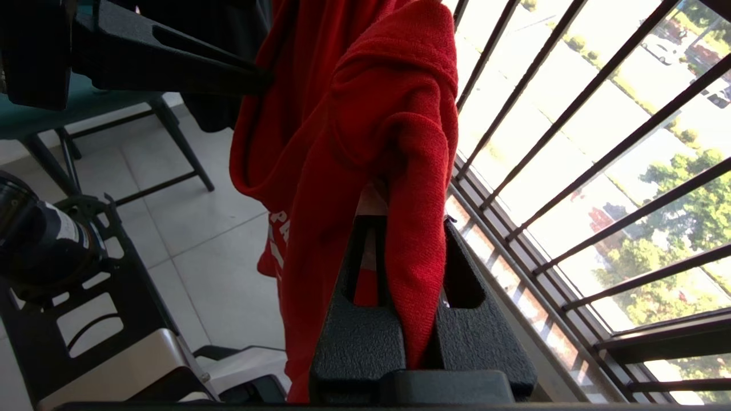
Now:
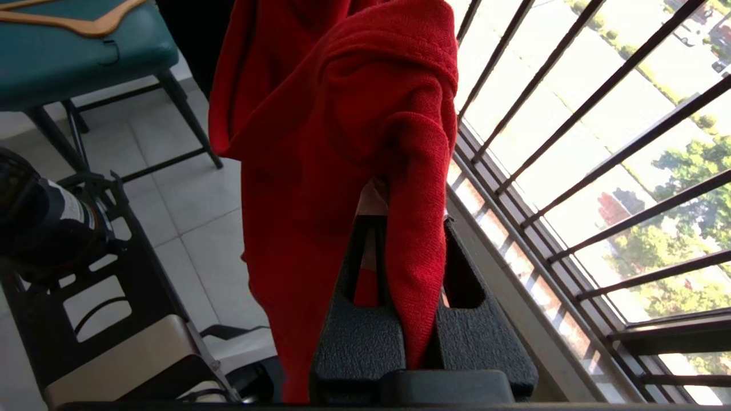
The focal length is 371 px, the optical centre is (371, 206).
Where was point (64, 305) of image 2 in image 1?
[57, 322]
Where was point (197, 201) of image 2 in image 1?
[189, 224]
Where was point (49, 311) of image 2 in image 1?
[42, 329]
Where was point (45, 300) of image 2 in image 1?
[39, 318]
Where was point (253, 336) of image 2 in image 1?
[244, 356]
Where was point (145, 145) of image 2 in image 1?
[137, 170]
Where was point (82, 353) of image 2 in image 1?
[74, 368]
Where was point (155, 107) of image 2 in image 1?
[147, 132]
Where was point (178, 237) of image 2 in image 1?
[170, 259]
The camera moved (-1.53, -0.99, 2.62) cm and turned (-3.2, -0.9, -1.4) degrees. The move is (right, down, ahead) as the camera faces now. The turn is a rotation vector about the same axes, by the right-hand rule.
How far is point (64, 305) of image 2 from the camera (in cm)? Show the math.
Match in image 1: (57, 322)
Lens distortion: too large to triangulate
Depth ~ 44.4 cm
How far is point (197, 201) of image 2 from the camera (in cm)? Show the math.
Match in image 1: (189, 224)
Lens distortion: small
With the camera's turn undone = (189, 224) rotated by (3.2, 0.9, 1.4) degrees = (196, 199)
Disparity in y = 199 - 201 = -2 px, too small to triangulate
Depth ~ 138.4 cm
